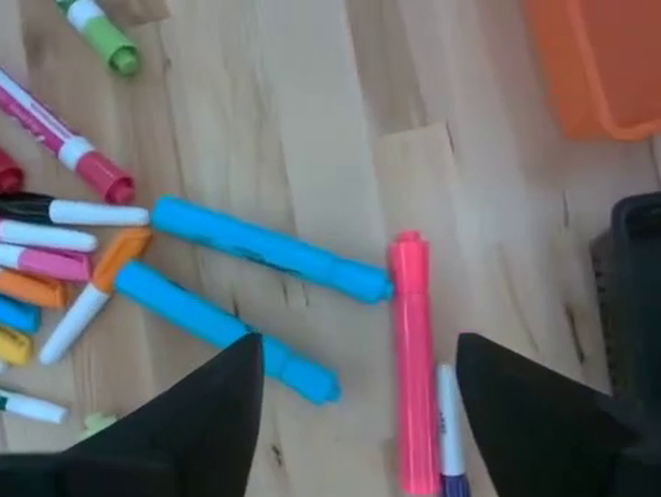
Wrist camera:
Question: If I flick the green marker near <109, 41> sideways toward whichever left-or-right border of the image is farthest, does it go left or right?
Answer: right

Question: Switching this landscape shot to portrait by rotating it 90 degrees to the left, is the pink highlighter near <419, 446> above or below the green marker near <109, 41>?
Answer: above

